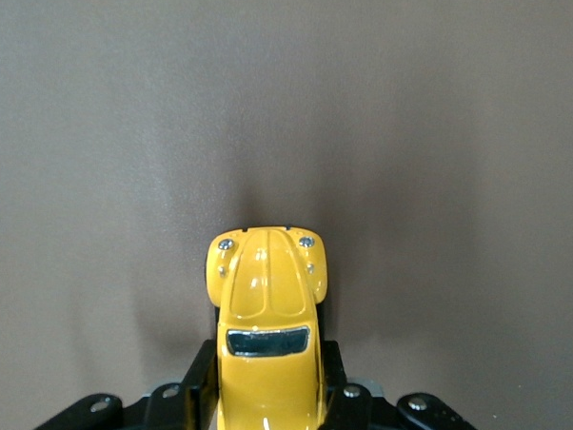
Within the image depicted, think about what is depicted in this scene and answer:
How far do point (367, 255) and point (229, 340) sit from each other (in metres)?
0.069

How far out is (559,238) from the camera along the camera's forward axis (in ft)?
0.534

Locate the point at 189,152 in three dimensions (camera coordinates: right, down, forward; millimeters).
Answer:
(-39, -25, 151)

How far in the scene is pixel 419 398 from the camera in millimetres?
106

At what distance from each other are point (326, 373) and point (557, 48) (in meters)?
0.164

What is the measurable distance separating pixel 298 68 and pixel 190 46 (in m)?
0.044

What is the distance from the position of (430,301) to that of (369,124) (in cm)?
8.2

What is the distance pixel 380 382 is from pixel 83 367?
13.1 centimetres

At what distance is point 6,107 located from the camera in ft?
0.478

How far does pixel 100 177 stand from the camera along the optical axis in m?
0.150

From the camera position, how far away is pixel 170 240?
0.505 ft

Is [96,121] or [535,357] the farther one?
[535,357]

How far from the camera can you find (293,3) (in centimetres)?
14.8

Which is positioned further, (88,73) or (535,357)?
(535,357)

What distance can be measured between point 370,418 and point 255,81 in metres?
0.127

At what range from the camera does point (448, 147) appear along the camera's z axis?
15.6cm

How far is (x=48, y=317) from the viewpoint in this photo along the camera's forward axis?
15.4 centimetres

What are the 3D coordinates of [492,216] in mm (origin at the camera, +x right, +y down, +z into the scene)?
(91, 1, 160)

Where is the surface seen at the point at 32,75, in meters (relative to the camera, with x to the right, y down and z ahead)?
(-0.099, -0.054, 0.145)

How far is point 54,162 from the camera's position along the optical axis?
14.9 centimetres
